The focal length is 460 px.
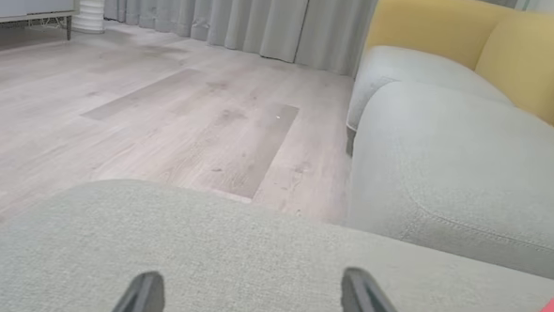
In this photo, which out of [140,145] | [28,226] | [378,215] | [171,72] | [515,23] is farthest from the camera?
[171,72]

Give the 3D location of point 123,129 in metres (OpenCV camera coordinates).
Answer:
(-0.552, -0.094, 1.663)

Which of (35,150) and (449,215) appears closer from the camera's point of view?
(449,215)

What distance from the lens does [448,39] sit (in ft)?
9.174

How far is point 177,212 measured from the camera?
427mm

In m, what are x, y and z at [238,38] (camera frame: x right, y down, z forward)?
(-0.308, -0.915, 3.860)

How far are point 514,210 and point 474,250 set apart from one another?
0.100 meters

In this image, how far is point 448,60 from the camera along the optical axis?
2690mm

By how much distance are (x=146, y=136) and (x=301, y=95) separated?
1.335 metres

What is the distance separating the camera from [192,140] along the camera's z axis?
5.592 ft

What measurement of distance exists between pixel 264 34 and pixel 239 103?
167.0 cm

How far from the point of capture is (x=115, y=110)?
71.94 inches

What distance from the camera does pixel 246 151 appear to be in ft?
5.628

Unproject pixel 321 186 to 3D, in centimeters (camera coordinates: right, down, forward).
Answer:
(14.8, 10.5, 155.7)

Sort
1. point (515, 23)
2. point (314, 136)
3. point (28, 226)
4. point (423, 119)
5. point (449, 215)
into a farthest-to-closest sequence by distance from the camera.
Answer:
point (515, 23) > point (314, 136) > point (423, 119) > point (449, 215) > point (28, 226)

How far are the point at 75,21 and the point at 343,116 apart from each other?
1.896 metres

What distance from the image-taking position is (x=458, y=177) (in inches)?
29.64

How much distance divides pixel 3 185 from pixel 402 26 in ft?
7.793

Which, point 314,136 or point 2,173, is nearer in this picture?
point 2,173

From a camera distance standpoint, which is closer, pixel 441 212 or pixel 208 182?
pixel 441 212

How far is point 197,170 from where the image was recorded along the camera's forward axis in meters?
1.450

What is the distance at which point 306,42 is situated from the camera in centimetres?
382.2

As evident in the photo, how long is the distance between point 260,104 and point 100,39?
1377mm
